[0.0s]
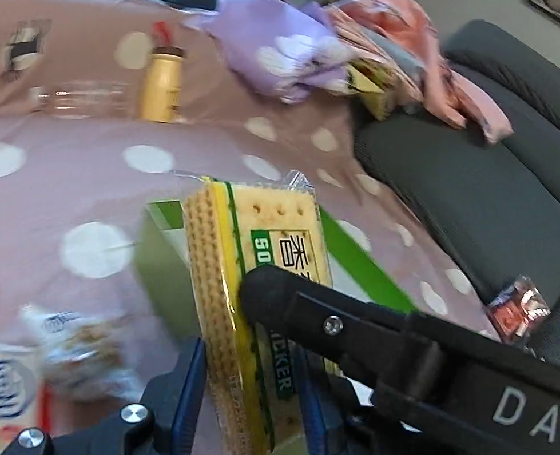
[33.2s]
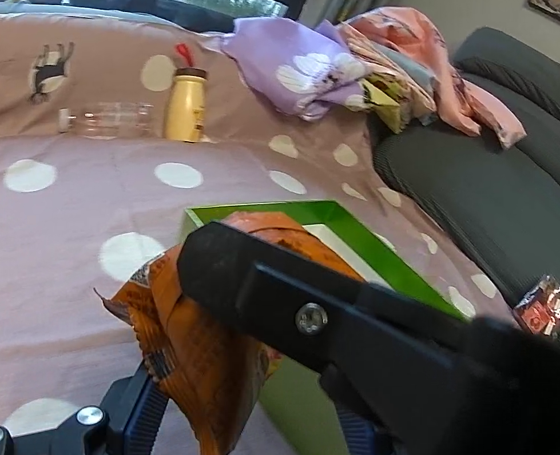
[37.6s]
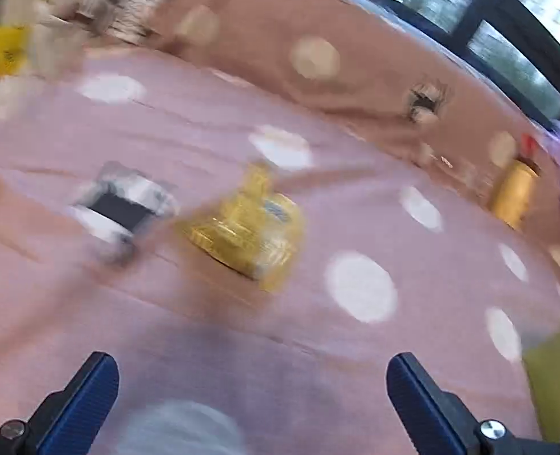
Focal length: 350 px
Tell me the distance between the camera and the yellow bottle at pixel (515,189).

Approx. 55.5 centimetres.

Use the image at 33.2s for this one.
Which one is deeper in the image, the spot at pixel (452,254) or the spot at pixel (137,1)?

The spot at pixel (137,1).

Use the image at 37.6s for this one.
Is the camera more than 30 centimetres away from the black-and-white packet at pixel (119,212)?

No.

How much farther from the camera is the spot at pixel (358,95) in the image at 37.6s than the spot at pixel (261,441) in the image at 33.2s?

32.7 centimetres.

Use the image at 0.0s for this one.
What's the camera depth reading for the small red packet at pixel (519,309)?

Approx. 57.1 centimetres.

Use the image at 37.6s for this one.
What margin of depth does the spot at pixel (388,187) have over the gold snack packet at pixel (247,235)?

Approx. 20.7 centimetres.

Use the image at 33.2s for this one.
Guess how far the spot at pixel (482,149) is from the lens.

Approx. 78.2 centimetres.

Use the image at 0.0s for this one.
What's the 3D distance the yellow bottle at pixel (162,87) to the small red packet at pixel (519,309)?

Approx. 78.3 centimetres.

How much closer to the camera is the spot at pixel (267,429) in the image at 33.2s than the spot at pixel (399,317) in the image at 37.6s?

5.8 centimetres.

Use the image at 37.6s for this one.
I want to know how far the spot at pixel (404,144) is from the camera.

Approx. 56.1 centimetres.

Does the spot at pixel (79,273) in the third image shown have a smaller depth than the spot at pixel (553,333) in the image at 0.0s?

Yes.

